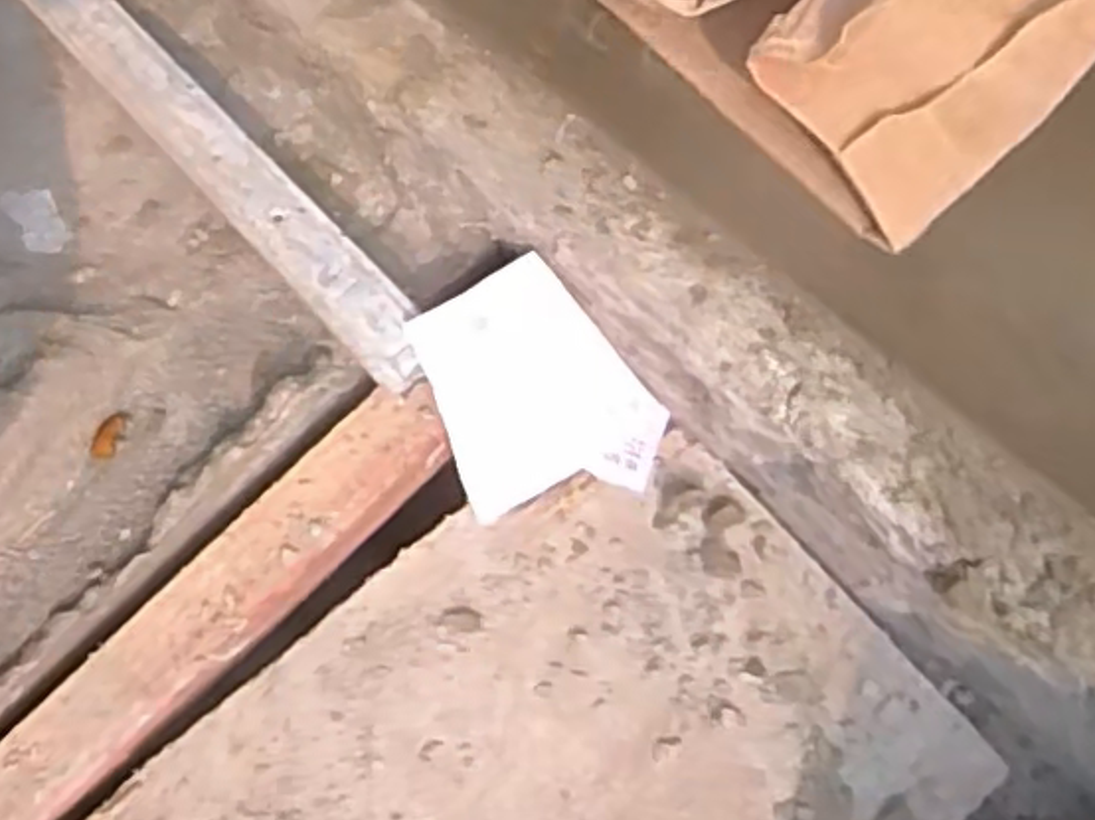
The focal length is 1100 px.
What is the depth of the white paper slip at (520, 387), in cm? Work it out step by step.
Endpoints: (532, 251), (625, 489)
True size ≈ 11.8 cm
Size in pixels = √((625 − 532)² + (489 − 251)²) = 256 px
Depth = focal length × true size / size in pixels = 1100 × 11.8 / 256 = 50.7 cm
